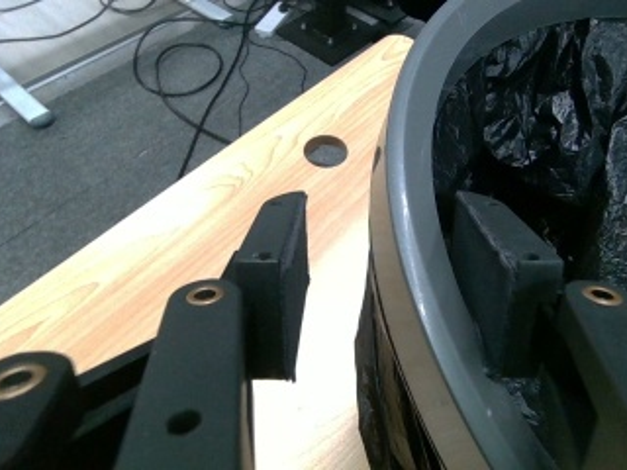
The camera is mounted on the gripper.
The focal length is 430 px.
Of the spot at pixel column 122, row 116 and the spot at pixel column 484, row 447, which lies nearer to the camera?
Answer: the spot at pixel column 484, row 447
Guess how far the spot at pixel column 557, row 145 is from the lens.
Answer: 17.0 cm
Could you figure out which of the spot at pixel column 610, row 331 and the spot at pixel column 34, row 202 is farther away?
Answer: the spot at pixel column 34, row 202
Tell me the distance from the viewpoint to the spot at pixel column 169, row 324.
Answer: 7.1 cm
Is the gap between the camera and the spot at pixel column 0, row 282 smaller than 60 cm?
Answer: nope
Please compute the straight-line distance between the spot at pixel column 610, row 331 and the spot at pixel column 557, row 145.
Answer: 13.6 cm
